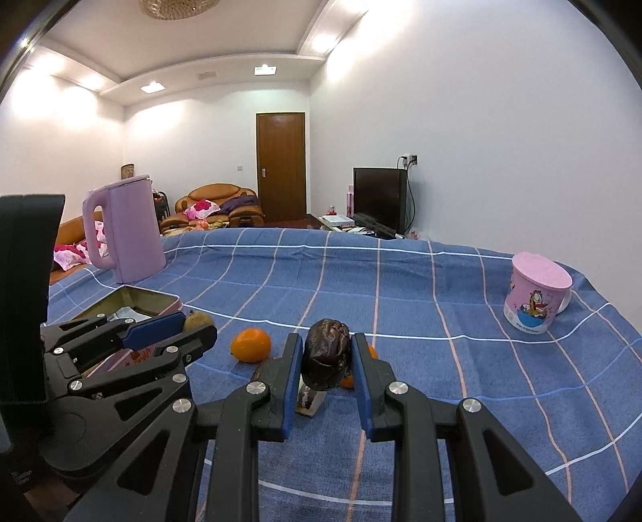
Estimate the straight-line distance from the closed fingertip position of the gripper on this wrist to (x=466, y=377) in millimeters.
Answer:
161

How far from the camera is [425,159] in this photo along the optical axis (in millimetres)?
1376

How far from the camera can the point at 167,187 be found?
3510mm

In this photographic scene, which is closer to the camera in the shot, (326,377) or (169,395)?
(169,395)

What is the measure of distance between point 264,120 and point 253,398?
4.636m

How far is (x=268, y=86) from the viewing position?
3.382 m

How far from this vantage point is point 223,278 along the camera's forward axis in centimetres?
40.9

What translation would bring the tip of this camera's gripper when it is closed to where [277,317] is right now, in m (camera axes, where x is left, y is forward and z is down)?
(0.059, 0.175, 0.016)

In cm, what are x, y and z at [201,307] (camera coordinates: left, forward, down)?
(17.7, 32.3, 4.5)

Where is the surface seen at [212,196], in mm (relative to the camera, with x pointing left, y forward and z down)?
(1755, 3457, -1245)

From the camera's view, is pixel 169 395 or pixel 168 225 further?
pixel 168 225

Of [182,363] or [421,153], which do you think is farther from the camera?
[421,153]

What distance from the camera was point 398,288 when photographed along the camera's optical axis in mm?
364

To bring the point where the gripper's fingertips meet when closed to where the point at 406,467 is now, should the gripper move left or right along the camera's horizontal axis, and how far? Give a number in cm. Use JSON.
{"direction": "right", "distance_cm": 1.8}

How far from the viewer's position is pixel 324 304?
0.332 meters

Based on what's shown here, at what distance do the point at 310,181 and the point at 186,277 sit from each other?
4252 millimetres

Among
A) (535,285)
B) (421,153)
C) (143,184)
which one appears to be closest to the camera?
(535,285)

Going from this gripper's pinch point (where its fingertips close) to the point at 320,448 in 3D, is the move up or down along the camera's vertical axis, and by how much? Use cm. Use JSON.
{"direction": "down", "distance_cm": 8.7}

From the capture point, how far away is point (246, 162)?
12.573 feet

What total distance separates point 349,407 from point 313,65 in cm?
435.5

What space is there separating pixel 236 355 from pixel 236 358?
0.049ft

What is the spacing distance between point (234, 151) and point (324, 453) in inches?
177.08

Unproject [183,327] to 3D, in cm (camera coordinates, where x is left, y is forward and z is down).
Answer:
(11.0, 16.8, 4.0)

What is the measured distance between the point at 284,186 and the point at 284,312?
429.9cm

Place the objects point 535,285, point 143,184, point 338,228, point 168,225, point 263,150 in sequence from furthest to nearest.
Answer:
1. point 263,150
2. point 168,225
3. point 338,228
4. point 143,184
5. point 535,285

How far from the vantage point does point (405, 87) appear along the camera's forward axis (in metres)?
1.333

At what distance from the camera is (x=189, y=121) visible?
3.205 m
